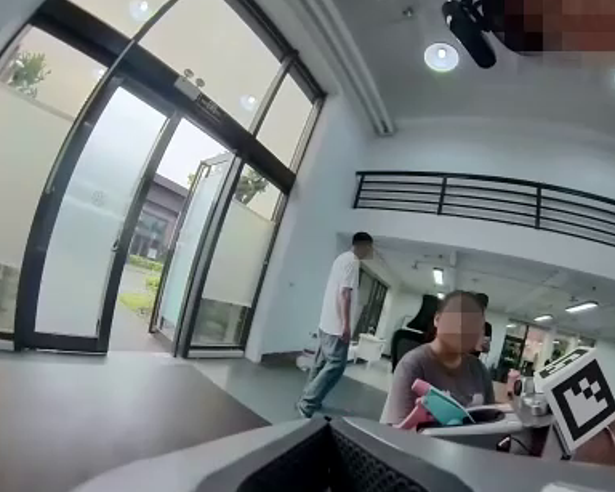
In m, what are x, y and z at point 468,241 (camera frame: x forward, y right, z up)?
(3.186, 2.347, 0.161)

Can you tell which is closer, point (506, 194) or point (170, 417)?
point (170, 417)

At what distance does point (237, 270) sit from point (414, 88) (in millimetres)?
4251

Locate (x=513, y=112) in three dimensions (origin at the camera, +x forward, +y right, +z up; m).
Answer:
(3.233, 3.362, 2.474)

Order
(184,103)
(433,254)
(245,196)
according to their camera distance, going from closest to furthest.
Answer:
1. (184,103)
2. (245,196)
3. (433,254)

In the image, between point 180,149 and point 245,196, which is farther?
point 245,196

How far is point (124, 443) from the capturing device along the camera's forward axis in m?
0.217

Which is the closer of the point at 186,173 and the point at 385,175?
the point at 186,173

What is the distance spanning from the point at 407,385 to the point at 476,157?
4.294m

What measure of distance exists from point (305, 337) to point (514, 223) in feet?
12.261

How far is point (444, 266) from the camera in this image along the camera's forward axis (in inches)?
175.80

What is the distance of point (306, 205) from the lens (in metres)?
3.518

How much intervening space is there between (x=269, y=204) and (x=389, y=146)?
2.735 meters

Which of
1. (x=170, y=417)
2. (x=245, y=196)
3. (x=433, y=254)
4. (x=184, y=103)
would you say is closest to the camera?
(x=170, y=417)

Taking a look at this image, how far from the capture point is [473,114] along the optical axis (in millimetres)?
3712

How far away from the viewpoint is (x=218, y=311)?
282.7cm

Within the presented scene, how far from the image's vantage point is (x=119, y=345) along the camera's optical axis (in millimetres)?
2035

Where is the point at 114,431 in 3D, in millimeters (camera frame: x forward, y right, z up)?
(230, -284, -242)

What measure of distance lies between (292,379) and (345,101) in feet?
14.520

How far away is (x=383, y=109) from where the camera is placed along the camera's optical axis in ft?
13.912

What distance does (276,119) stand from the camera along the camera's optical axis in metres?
3.295

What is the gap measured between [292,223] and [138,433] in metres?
3.169

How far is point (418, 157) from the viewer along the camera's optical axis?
4128 millimetres
